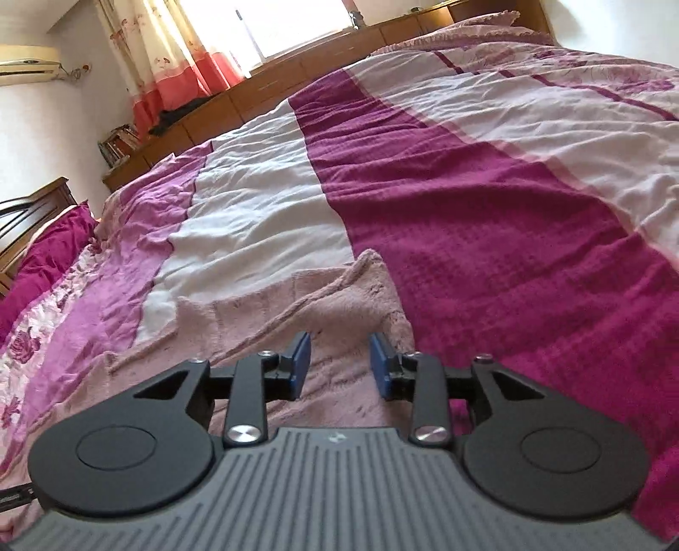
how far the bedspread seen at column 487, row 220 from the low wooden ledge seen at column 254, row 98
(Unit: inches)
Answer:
Approx. 80.2 inches
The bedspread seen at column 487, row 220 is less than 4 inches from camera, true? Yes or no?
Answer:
No
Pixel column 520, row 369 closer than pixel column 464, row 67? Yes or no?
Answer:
Yes
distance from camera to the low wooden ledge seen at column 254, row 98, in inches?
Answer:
Approx. 71.3 inches
